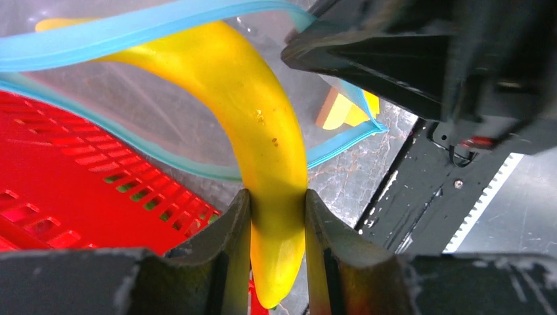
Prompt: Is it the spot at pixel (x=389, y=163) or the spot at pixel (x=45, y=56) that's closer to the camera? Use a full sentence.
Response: Checking the spot at pixel (x=389, y=163) against the spot at pixel (x=45, y=56), the one with less depth is the spot at pixel (x=45, y=56).

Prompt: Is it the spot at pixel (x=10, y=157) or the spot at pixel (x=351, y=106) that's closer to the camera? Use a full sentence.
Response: Checking the spot at pixel (x=10, y=157) against the spot at pixel (x=351, y=106), the one with less depth is the spot at pixel (x=10, y=157).

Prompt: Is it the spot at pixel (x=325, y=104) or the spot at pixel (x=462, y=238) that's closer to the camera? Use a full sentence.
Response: Checking the spot at pixel (x=325, y=104) against the spot at pixel (x=462, y=238), the one with less depth is the spot at pixel (x=325, y=104).

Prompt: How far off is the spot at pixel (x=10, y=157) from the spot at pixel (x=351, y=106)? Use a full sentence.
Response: Going straight from the spot at pixel (x=351, y=106) to the spot at pixel (x=10, y=157) covers 300 millimeters.

